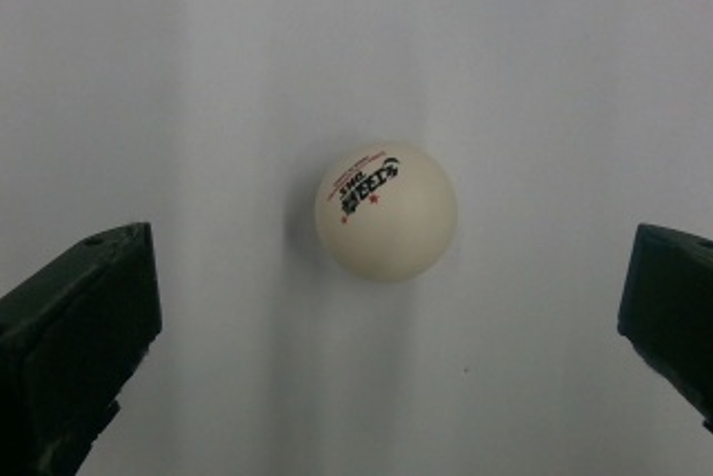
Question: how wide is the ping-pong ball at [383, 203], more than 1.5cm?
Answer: yes

